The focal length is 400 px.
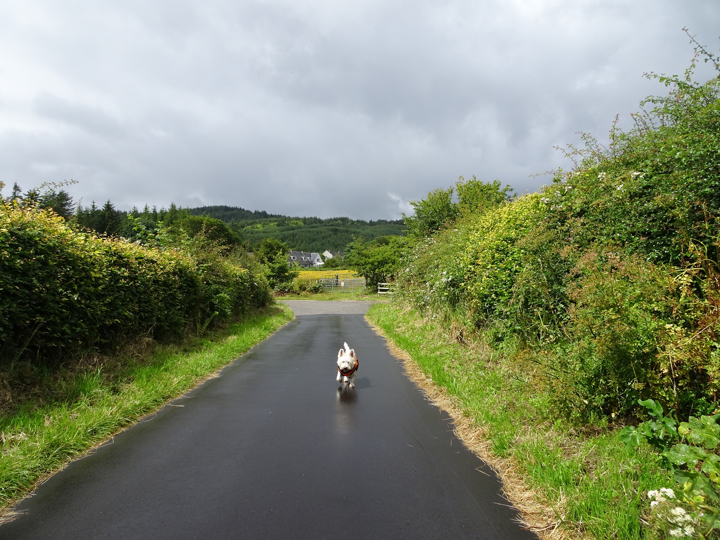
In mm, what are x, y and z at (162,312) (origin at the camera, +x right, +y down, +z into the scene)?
(-4183, 900, 8516)

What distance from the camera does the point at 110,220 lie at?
55531 millimetres

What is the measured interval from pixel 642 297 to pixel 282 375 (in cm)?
598

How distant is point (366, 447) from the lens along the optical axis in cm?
426

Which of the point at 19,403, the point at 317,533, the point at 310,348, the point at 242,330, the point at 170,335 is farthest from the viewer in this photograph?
the point at 242,330

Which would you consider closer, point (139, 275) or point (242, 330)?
point (139, 275)

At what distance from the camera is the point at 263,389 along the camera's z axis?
6.66 meters

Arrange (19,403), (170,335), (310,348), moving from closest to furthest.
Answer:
(19,403)
(170,335)
(310,348)

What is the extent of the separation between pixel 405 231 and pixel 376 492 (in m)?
28.2

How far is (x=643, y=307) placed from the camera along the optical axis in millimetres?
3494

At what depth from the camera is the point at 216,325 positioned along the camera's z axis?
12.5m

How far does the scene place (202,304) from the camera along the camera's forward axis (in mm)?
11141

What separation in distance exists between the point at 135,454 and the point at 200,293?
7168mm

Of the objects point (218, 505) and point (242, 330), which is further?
point (242, 330)

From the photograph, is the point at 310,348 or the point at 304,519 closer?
the point at 304,519

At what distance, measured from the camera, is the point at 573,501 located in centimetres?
291

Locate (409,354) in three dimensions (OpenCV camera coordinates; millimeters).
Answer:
(1186, 2034, 9703)

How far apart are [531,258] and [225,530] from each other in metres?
5.23

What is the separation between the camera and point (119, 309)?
677 centimetres

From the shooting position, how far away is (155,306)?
26.9 feet

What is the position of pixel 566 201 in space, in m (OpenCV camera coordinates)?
(3.25, -1.09, 6.32)

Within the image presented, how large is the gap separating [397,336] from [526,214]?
5625mm

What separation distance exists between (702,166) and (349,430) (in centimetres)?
472
